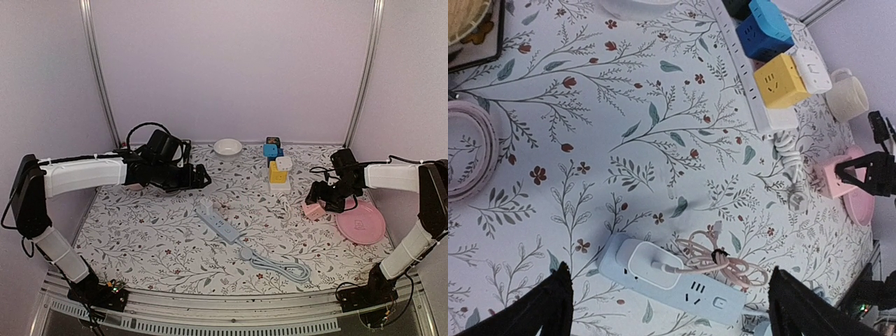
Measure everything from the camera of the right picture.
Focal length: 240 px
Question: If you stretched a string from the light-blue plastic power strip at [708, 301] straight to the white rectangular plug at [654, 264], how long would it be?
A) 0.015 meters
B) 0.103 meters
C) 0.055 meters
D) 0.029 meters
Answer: B

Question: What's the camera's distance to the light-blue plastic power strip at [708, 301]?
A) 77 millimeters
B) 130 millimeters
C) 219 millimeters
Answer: C

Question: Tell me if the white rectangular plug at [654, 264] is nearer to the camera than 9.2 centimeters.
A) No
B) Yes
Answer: A

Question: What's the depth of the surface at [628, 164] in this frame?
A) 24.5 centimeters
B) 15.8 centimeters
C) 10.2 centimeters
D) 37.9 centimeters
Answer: A

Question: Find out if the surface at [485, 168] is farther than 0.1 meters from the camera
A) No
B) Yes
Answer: B

